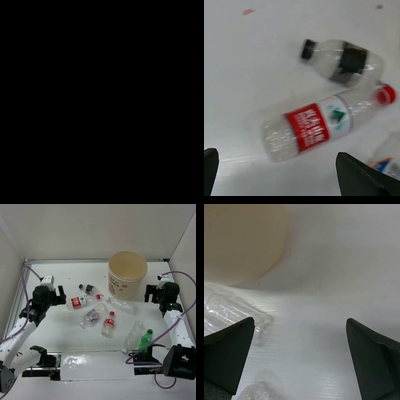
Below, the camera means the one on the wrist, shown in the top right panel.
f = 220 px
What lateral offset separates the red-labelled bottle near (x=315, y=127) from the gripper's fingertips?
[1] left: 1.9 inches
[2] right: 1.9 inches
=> [2]
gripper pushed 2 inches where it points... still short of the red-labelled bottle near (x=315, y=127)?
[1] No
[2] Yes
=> [2]
